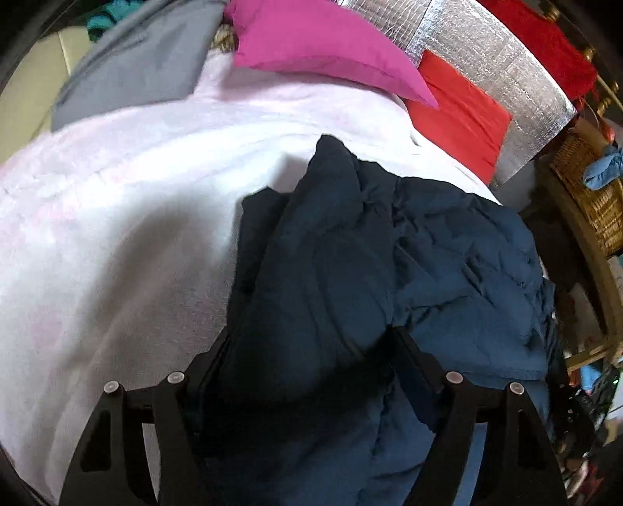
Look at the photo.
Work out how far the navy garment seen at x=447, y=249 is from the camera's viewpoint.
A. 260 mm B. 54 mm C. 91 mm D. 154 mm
D. 154 mm
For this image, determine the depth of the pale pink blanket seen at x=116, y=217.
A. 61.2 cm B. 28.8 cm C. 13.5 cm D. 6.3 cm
C. 13.5 cm
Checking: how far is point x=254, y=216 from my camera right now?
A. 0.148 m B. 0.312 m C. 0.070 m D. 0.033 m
A. 0.148 m
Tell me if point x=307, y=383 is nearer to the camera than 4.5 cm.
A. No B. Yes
A. No
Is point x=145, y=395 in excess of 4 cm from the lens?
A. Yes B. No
A. Yes
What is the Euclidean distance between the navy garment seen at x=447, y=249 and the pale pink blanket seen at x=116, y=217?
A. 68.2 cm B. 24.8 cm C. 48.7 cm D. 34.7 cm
B. 24.8 cm
